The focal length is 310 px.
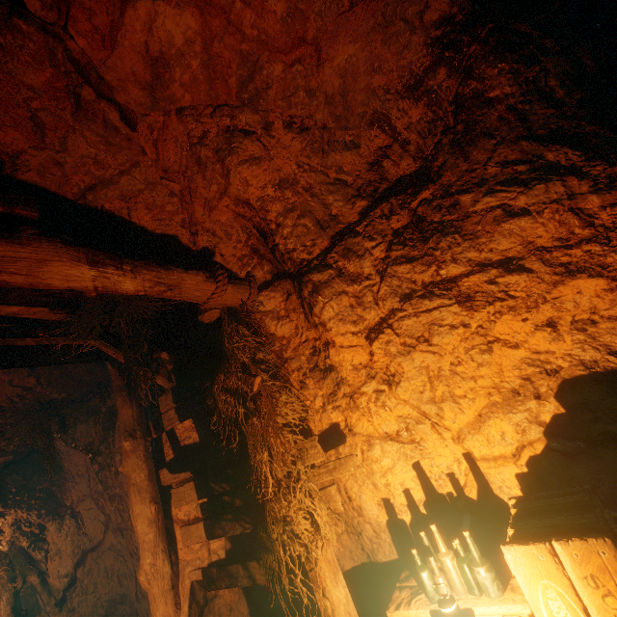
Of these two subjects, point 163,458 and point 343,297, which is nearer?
point 343,297

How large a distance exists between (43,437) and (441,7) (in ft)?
24.3

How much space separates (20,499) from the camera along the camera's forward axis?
6242 millimetres

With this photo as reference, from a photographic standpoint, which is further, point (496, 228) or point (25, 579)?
point (25, 579)

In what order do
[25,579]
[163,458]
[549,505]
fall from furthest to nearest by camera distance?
[25,579] → [163,458] → [549,505]

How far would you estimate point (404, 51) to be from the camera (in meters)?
2.45

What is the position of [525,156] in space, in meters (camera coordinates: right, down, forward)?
(1.69, -1.18, 2.40)

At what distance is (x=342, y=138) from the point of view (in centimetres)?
295

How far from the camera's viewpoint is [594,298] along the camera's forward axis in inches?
90.0

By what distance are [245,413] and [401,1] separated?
4327mm

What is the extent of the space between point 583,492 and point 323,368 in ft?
7.38

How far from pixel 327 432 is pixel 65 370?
4.84 metres

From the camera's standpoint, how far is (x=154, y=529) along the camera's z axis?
164 inches

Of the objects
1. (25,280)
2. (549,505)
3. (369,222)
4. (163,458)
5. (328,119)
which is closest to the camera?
(25,280)

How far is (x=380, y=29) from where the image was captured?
2283 mm

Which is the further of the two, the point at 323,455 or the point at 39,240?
the point at 323,455

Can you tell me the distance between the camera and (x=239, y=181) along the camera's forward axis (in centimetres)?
270

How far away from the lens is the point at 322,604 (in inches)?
108

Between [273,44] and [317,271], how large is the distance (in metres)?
1.76

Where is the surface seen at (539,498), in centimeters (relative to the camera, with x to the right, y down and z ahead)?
(176, 145, 235)

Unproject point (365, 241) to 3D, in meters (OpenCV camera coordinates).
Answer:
(0.59, -0.69, 3.16)

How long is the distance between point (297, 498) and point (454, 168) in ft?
10.9

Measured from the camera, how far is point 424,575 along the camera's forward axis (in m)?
2.38
